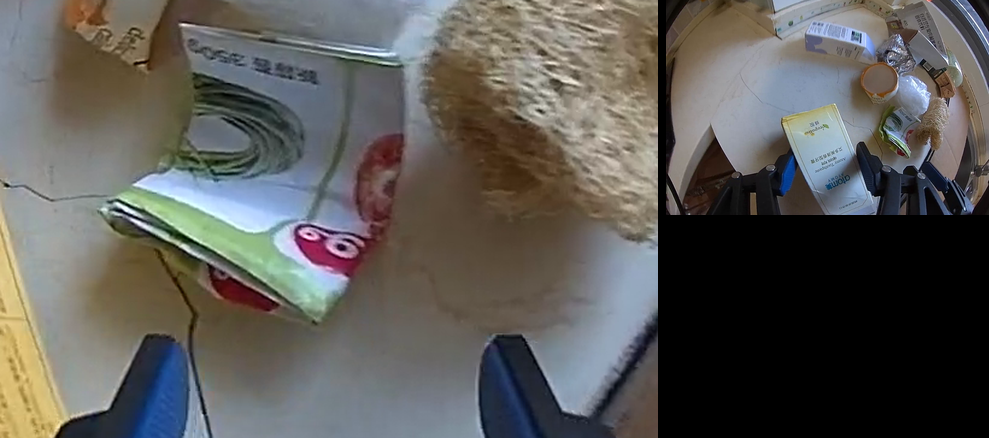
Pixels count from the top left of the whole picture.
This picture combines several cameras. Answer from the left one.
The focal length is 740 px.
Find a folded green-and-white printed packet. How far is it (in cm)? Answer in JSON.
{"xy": [271, 176], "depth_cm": 17.5}
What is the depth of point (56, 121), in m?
0.205
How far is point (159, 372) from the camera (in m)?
0.109
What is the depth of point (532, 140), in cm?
12.6
